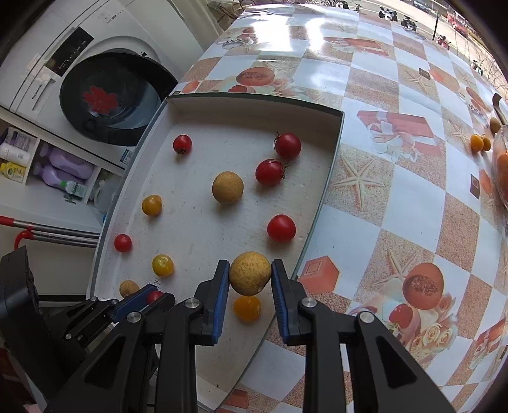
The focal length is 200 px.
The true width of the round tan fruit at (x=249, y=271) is 23 mm.
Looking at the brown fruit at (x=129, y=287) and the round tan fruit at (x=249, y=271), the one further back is the brown fruit.
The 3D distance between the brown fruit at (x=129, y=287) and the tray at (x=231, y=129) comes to 206 mm.
